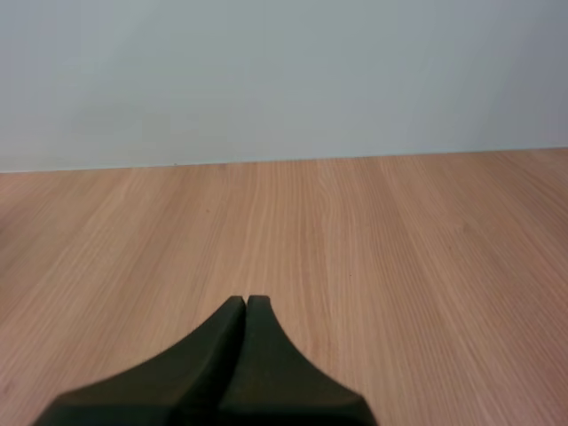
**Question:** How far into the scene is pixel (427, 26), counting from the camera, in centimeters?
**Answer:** 38.3 cm

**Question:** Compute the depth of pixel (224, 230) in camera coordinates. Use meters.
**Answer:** 0.364 m

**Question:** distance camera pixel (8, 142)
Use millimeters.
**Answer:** 482 mm

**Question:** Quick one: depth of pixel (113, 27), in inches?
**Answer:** 15.3 in

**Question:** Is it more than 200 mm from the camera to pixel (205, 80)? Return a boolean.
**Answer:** true

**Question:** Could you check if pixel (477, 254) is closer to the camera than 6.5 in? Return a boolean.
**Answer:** false

